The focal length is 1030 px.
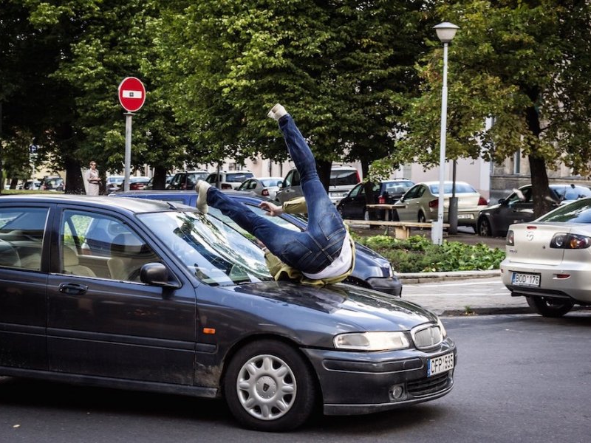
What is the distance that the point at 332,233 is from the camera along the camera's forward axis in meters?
7.31

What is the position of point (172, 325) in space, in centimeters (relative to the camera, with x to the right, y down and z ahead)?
(-80, 68, 674)

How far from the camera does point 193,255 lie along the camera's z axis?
7101 millimetres

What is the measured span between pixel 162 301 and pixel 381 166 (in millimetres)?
21393

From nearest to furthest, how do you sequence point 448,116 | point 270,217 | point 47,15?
point 270,217
point 448,116
point 47,15

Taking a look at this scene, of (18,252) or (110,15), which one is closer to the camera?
(18,252)

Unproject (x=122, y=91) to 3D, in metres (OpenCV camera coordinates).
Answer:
(-2.54, -1.90, 15.15)

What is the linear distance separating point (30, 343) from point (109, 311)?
0.66 metres

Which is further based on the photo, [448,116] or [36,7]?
[36,7]

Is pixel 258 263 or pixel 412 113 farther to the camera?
pixel 412 113

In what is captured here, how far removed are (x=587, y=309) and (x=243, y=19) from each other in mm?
17828

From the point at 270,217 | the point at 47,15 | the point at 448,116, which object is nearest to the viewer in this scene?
the point at 270,217

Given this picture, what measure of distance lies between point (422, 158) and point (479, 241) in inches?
113

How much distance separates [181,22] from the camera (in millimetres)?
33716

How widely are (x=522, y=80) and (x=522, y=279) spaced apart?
617 inches

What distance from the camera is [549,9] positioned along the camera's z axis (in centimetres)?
2630

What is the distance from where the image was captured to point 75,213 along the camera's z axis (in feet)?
24.2

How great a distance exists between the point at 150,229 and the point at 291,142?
4.30ft

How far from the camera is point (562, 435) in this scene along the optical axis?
6.58 meters

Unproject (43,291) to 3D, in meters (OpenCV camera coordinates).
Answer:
(-1.74, 0.48, 7.12)

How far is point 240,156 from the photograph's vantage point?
35686mm

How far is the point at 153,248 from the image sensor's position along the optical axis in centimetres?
703

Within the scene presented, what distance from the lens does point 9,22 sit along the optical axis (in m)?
43.0
